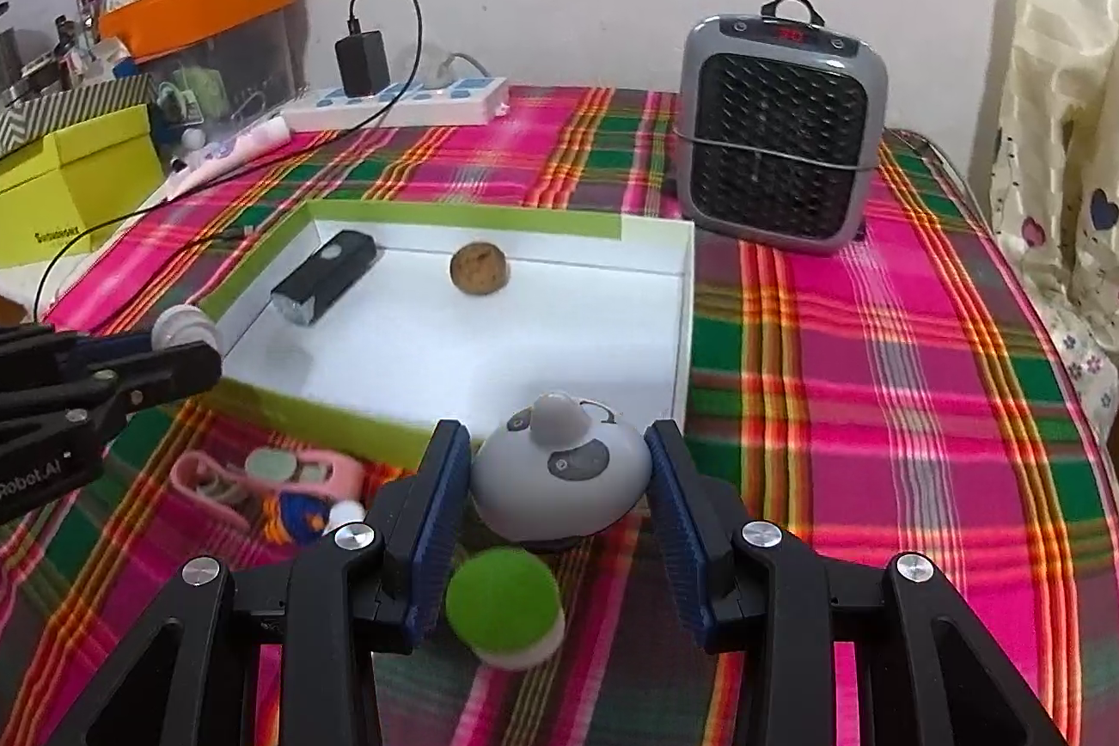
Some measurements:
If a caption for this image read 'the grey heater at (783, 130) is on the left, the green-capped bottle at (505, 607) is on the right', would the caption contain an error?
yes
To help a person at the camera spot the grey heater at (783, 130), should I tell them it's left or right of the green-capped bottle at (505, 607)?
right
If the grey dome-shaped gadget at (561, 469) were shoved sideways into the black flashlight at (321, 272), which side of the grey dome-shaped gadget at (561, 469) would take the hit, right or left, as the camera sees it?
left
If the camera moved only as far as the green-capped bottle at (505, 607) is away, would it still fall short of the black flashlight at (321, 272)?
yes
